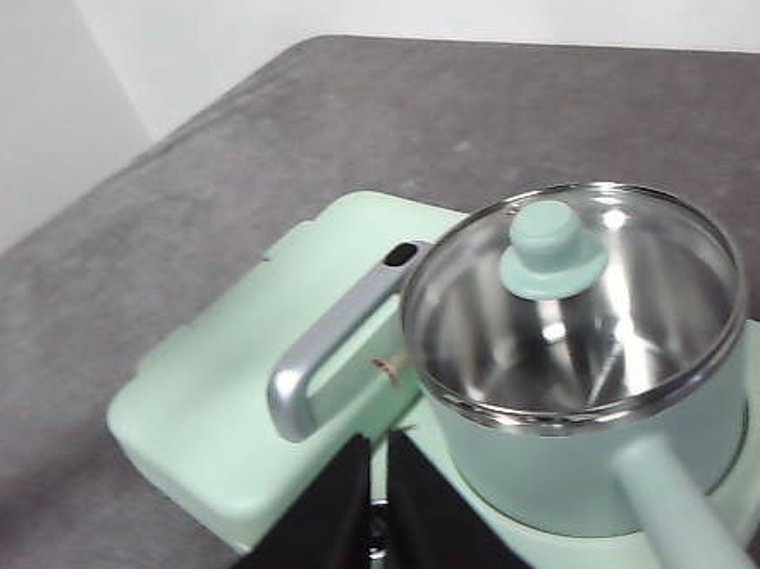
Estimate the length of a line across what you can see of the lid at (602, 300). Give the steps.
Physical span: about 15.3 cm
Opposite edges: (408, 347), (739, 267)
Span in pixels = sqrt((739 - 408)^2 + (347 - 267)^2) = 341 px
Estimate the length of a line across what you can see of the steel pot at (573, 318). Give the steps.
Physical span: about 17.2 cm
Opposite edges: (522, 521), (689, 204)
Span in pixels = sqrt((689 - 522)^2 + (521 - 204)^2) = 358 px
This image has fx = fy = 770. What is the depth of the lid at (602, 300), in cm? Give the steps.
Depth = focal length * physical span / span in pixels = 770 * 15.3 / 341 = 34.5 cm
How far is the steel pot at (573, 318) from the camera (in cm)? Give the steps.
Depth = focal length * physical span / span in pixels = 770 * 17.2 / 358 = 37.0 cm
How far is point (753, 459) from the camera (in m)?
0.370
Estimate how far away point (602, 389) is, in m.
0.366
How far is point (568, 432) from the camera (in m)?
0.315
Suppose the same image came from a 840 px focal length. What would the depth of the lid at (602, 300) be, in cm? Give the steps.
Depth = focal length * physical span / span in pixels = 840 * 15.3 / 341 = 37.7 cm
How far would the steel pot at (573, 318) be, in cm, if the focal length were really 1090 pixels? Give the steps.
Depth = focal length * physical span / span in pixels = 1090 * 17.2 / 358 = 52.4 cm
